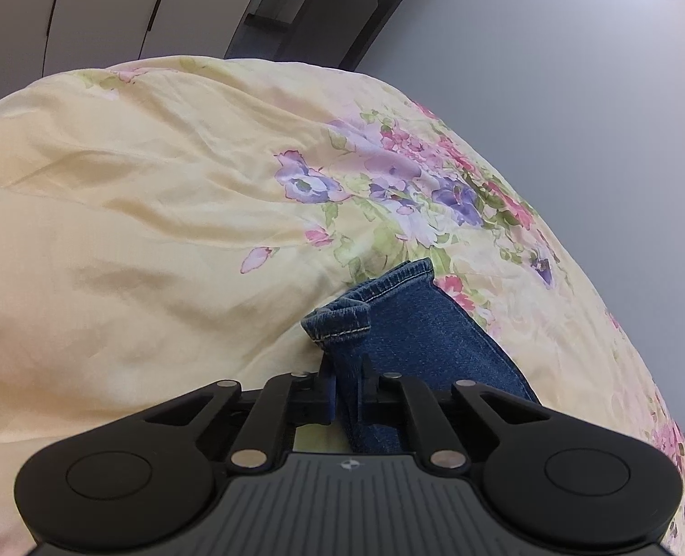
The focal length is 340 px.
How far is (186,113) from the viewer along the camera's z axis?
0.237 metres

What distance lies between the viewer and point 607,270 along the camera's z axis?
141.1 centimetres

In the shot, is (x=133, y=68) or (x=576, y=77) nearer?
(x=133, y=68)

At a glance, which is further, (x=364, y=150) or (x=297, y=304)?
(x=364, y=150)

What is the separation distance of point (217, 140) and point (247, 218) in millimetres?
82

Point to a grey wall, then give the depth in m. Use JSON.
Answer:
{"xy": [574, 90], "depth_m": 1.244}

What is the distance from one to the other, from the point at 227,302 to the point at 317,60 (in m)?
2.186

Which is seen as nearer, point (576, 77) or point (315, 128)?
point (315, 128)

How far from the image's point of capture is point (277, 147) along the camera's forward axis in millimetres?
287

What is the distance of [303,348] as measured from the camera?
7.11 inches

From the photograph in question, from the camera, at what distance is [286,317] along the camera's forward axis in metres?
0.202

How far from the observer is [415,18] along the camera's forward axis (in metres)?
1.581

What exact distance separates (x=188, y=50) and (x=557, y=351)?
63.49 inches

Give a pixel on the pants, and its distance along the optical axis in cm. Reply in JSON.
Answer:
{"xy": [416, 334], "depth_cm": 22.2}

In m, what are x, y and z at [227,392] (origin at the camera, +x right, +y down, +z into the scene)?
(-0.033, 0.033, 0.089)

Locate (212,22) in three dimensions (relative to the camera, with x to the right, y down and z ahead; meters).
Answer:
(-0.558, -1.086, 1.053)

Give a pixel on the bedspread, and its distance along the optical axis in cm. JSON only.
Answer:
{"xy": [143, 226], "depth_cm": 18.0}

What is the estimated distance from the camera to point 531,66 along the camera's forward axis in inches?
52.51

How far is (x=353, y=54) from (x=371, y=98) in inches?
61.40

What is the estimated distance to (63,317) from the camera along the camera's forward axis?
114 millimetres
